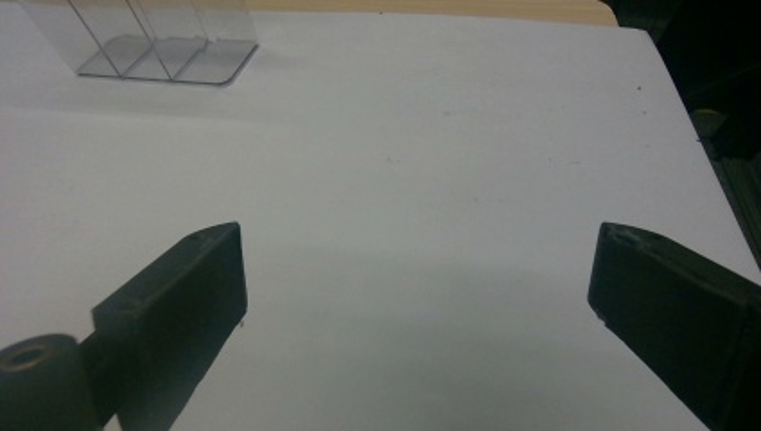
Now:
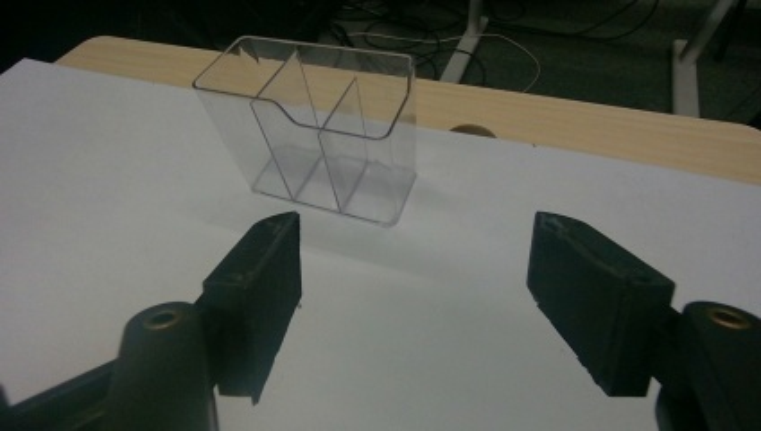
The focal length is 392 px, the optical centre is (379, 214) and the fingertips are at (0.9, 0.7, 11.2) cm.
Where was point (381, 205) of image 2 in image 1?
[216, 71]
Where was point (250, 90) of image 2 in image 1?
out of view
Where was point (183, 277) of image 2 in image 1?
out of view
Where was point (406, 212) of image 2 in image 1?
[243, 74]
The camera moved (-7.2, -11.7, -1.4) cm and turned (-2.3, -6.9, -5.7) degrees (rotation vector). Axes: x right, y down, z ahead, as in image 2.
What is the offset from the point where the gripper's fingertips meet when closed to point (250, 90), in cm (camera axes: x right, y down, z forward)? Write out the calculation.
In image 1: out of view, so can't triangulate
Depth ≈ 27.3 cm
Right of the camera = (x − centre x) × depth ÷ focal length = (250 − 379) × 27.3 ÷ 392 = -9.0 cm
Down from the camera = (y − centre y) × depth ÷ focal length = (90 − 214) × 27.3 ÷ 392 = -8.6 cm
Offset = (right, down, depth) − fingertips = (-9.0, -8.6, 27.3) − (0.9, 0.7, 11.2) = (-9.9, -9.3, 16.1) cm
Between the fingers? no
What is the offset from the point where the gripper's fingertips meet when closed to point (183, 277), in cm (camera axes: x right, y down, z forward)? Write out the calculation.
In image 1: out of view, so can't triangulate
Depth ≈ 28.1 cm
Right of the camera ≈ -14.2 cm
Down from the camera ≈ 4.5 cm
Offset = (right, down, depth) − fingertips = (-14.2, 4.5, 28.1) − (0.9, 0.7, 11.2) = (-15.1, 3.8, 16.9) cm
Between the fingers? no
